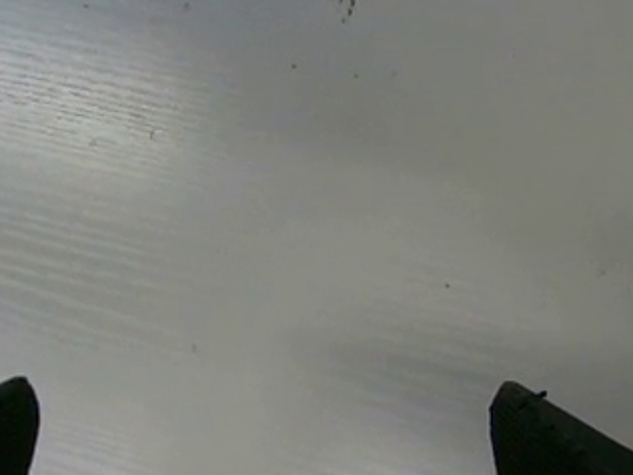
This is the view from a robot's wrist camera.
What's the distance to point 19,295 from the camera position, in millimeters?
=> The camera is separated from point 19,295 by 291 mm.
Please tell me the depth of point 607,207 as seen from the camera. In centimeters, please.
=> Along the camera's viewing axis, point 607,207 is 28.4 cm out.
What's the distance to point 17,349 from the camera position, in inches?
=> Point 17,349 is at a depth of 11.5 in.
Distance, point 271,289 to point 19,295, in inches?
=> Straight-line distance, point 271,289 to point 19,295: 3.7 in.
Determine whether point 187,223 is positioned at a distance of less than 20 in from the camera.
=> Yes
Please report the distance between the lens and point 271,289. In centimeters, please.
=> The range from the camera to point 271,289 is 28.9 cm.
